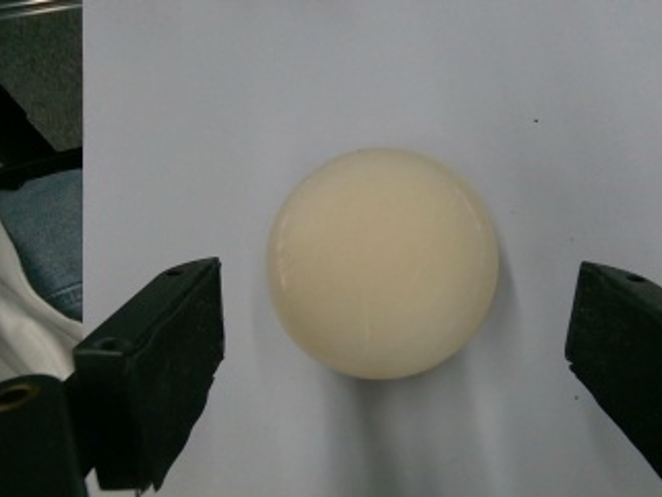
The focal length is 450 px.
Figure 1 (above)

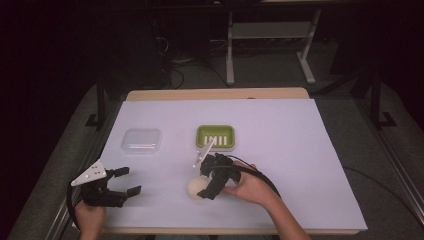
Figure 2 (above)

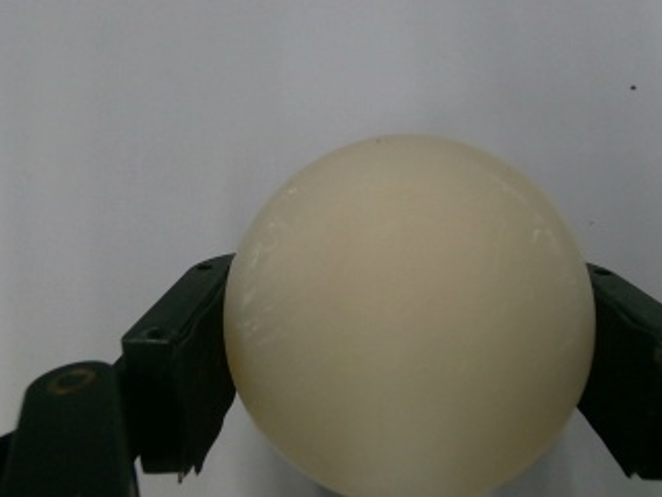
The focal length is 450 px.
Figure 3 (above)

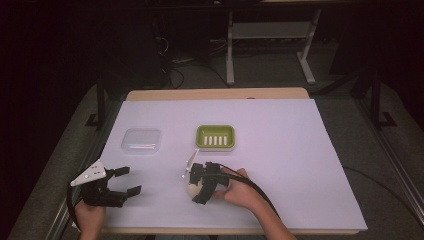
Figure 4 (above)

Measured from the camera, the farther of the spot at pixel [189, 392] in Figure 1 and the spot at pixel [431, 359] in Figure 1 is the spot at pixel [431, 359] in Figure 1.
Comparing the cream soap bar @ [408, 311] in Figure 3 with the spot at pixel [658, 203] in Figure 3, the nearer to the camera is the cream soap bar @ [408, 311] in Figure 3.
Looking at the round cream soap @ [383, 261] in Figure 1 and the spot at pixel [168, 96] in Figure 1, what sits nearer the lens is the round cream soap @ [383, 261] in Figure 1.
